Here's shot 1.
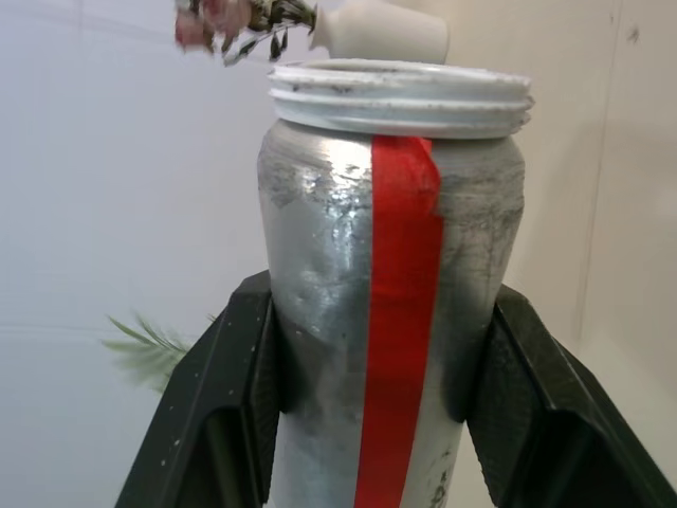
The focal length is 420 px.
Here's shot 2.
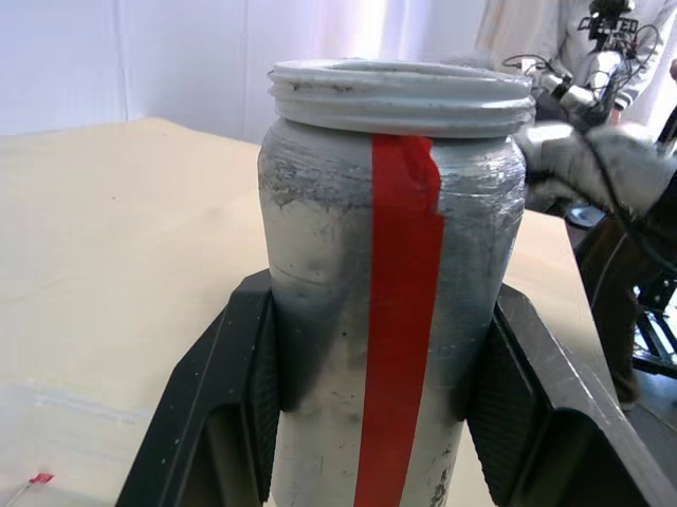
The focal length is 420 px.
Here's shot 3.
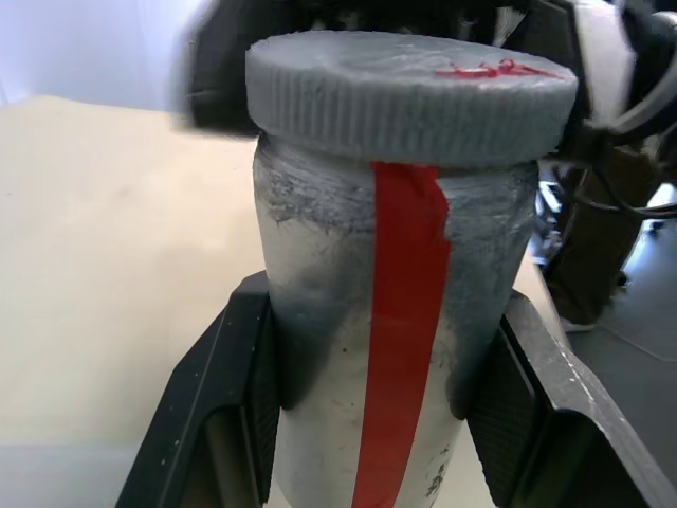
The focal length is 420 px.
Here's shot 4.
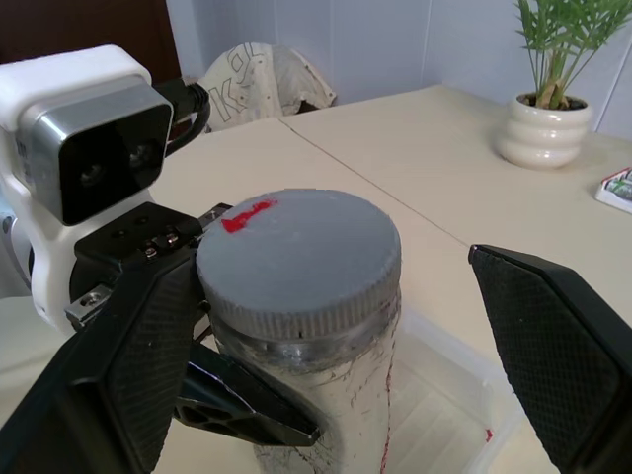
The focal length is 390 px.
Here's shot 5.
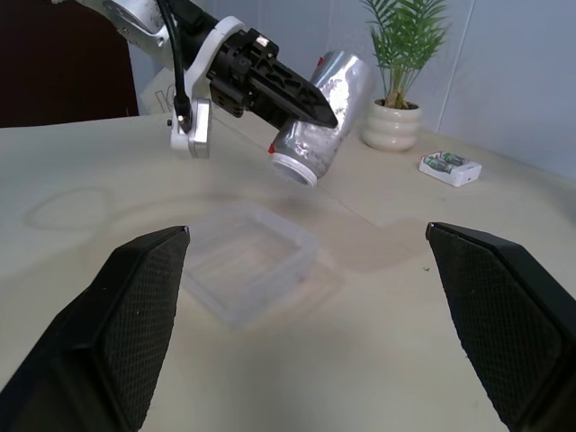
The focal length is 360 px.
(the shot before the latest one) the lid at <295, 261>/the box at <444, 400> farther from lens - the box
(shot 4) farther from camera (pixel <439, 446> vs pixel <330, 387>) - pixel <439, 446>
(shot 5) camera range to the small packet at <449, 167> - 548 millimetres
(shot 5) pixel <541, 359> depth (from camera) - 60 millimetres
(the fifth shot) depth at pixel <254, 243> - 382 millimetres
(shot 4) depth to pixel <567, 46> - 475 millimetres
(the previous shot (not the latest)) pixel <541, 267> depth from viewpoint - 76 millimetres
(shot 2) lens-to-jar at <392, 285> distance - 62 millimetres
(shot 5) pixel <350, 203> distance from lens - 480 millimetres
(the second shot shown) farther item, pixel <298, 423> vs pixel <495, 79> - pixel <298, 423>
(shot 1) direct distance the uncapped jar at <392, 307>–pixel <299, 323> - 16 millimetres
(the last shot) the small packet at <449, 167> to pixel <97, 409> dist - 578 millimetres
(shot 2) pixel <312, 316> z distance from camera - 69 millimetres
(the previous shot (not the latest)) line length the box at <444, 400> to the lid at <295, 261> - 203 millimetres
